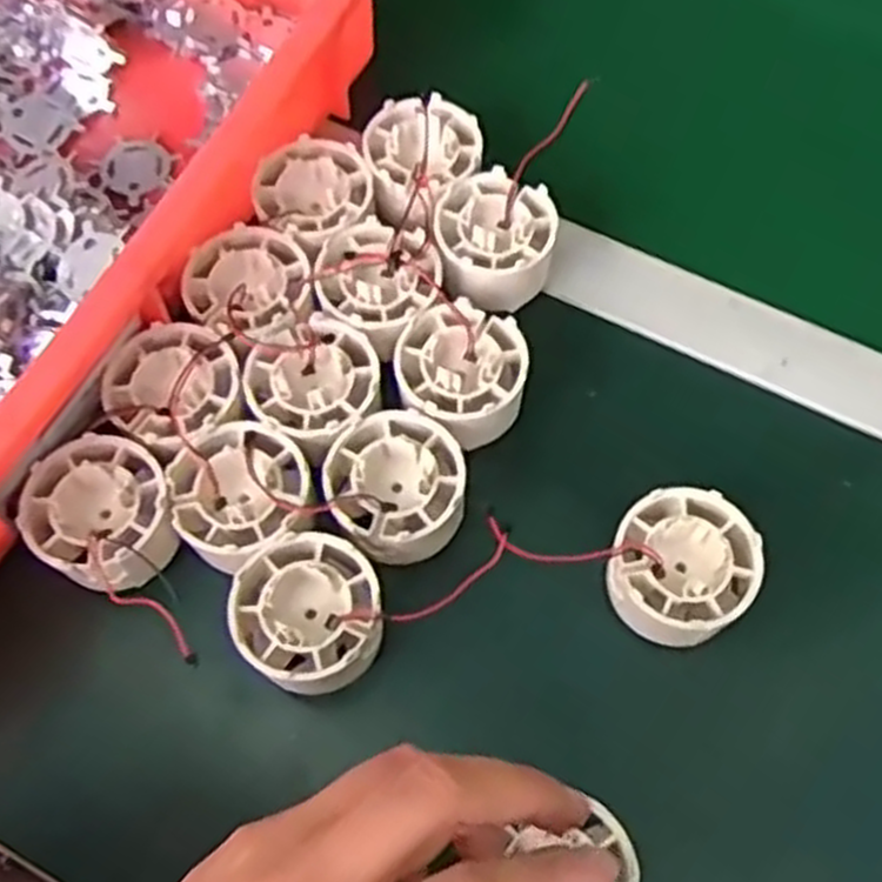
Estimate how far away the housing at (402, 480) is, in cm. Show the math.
Endpoints: (393, 409), (394, 565)
Physical size ≈ 6.0 cm
Size in the image = √((394 − 393)² + (565 − 409)²) = 156 px
Focal length ≈ 940 px
Distance from the camera = focal length × physical size ÷ size in the image = 940 × 6.0 ÷ 156 = 36.2 cm
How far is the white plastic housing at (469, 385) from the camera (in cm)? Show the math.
Endpoints: (464, 298), (464, 450)
Physical size ≈ 6.3 cm
Size in the image = 450 − 298 = 152 px
Distance from the camera = focal length × physical size ÷ size in the image = 940 × 6.3 ÷ 152 = 39.0 cm
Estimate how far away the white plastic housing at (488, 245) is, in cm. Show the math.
Endpoints: (496, 165), (496, 312)
Physical size ≈ 6.4 cm
Size in the image = 312 − 165 = 147 px
Distance from the camera = focal length × physical size ÷ size in the image = 940 × 6.4 ÷ 147 = 40.9 cm
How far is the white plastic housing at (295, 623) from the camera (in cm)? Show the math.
Endpoints: (306, 531), (306, 696)
Physical size ≈ 6.0 cm
Size in the image = 696 − 531 = 165 px
Distance from the camera = focal length × physical size ÷ size in the image = 940 × 6.0 ÷ 165 = 34.2 cm
